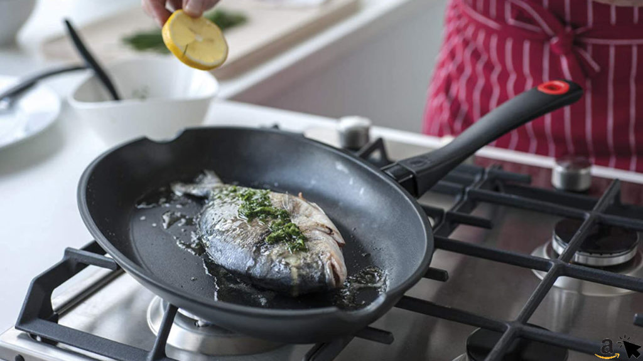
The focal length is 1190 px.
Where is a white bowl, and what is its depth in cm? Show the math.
Position in the image: (144, 100)
Edges: (73, 108), (218, 88)
Size in the image = √((218 - 73)² + (108 - 88)²) = 146 px
Physical size ≈ 16.0 cm
Depth = focal length × physical size / size in the image = 1190 × 16.0 / 146 = 130.4 cm
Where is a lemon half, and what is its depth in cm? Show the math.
Position in the image: (194, 41)
Edges: (165, 22), (225, 60)
Size in the image = √((225 - 165)² + (60 - 22)²) = 71 px
Physical size ≈ 6.6 cm
Depth = focal length × physical size / size in the image = 1190 × 6.6 / 71 = 110.6 cm
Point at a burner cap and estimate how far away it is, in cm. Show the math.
Position in the image: (515, 350)
Edges: (466, 343), (566, 355)
Size in the image = √((566 - 466)² + (355 - 343)²) = 101 px
Physical size ≈ 7.6 cm
Depth = focal length × physical size / size in the image = 1190 × 7.6 / 101 = 89.5 cm
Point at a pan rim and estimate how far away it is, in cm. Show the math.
Position in the image: (249, 308)
Edges: (82, 215), (429, 259)
Size in the image = √((429 - 82)² + (259 - 215)²) = 350 px
Physical size ≈ 25.9 cm
Depth = focal length × physical size / size in the image = 1190 × 25.9 / 350 = 88.1 cm
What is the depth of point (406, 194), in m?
1.006
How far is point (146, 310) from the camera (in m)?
0.983
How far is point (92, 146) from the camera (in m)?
1.337
